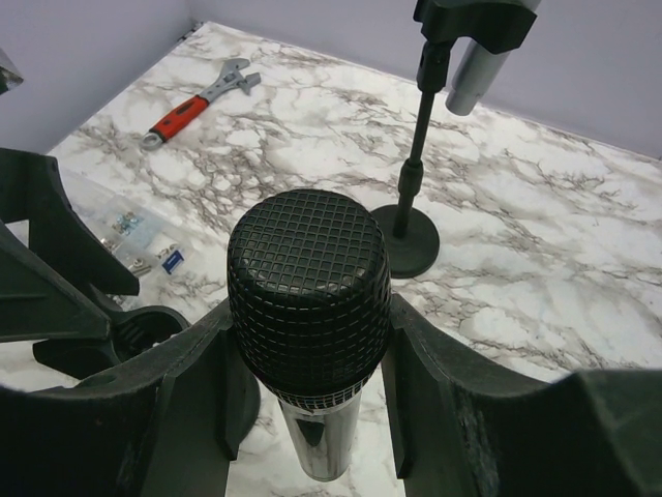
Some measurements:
Q: depth of the spot at pixel (439, 363)
A: 8.3 centimetres
Q: Quick sanity check: the spot at pixel (403, 322) more than 20 centimetres out from the camera?
A: nope
Q: Please identify which of the microphone at pixel (308, 300) and the spot at pixel (488, 206) is nearest the camera.
A: the microphone at pixel (308, 300)
Q: How far is it from the spot at pixel (41, 49) over to the microphone at pixel (308, 300)?
A: 76.8 centimetres
Q: Is distance camera to the spot at pixel (235, 271) smaller than 6 centimetres?
A: nope
Q: distance from camera to the spot at pixel (220, 222)?
A: 56.7 centimetres
